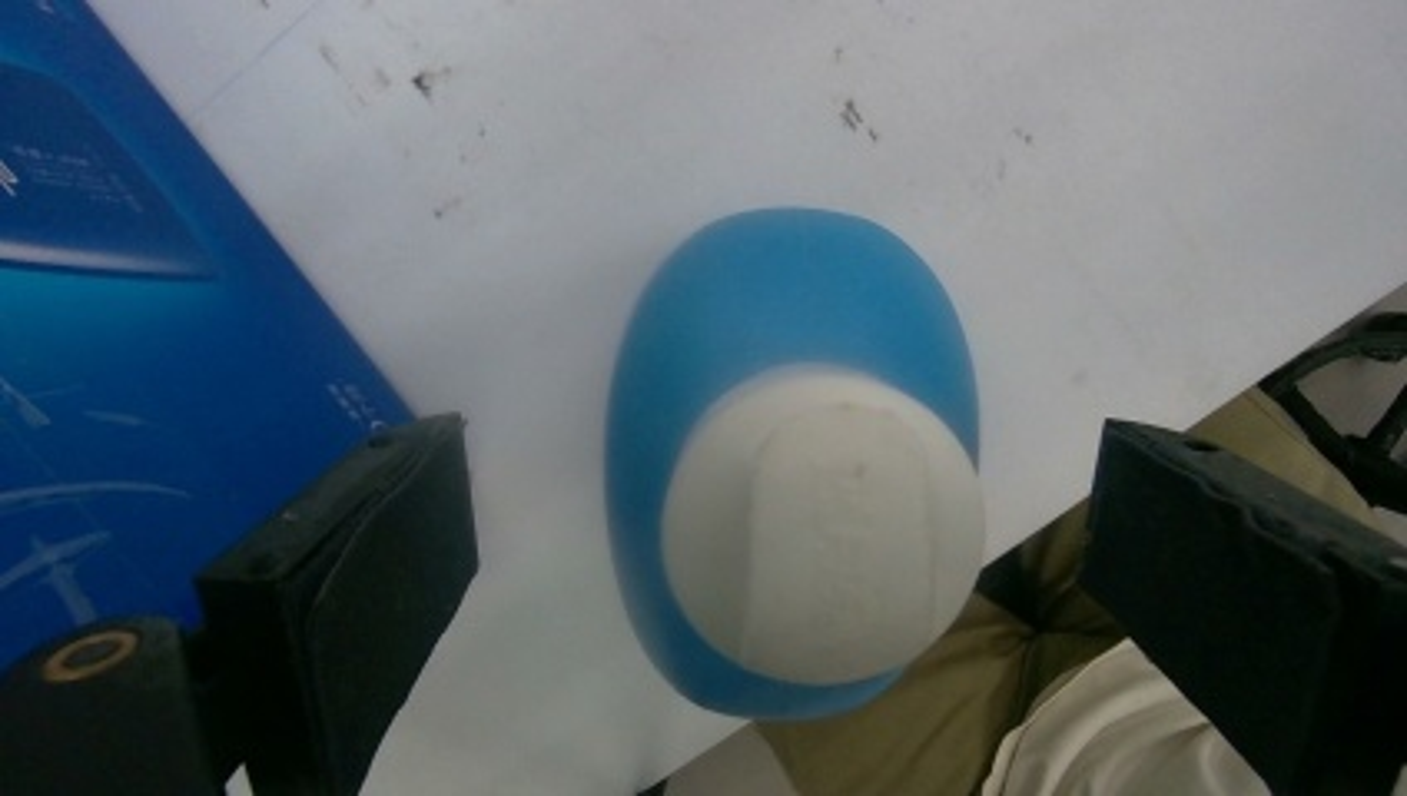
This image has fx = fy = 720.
The depth of the white cap at <821, 525> is 0.065 m.
The breadth of the white cap at <821, 525> is about 0.028 m.
The bottle at <781, 300> sits 0.087 m from the camera.
